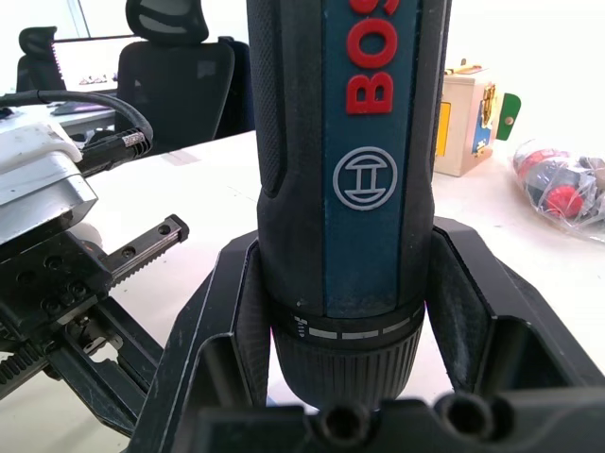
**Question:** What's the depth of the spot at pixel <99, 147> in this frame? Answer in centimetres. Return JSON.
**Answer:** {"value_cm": 13.0}

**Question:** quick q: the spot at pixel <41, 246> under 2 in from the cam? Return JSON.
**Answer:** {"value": false}

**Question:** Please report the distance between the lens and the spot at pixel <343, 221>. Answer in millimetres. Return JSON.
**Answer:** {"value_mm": 69}

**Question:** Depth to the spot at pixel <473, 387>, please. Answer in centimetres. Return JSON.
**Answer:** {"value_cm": 6.6}

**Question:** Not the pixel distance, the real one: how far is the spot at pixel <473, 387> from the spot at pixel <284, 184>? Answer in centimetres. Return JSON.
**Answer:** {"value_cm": 5.0}

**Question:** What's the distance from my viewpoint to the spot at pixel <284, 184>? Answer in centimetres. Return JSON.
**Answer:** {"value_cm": 6.9}

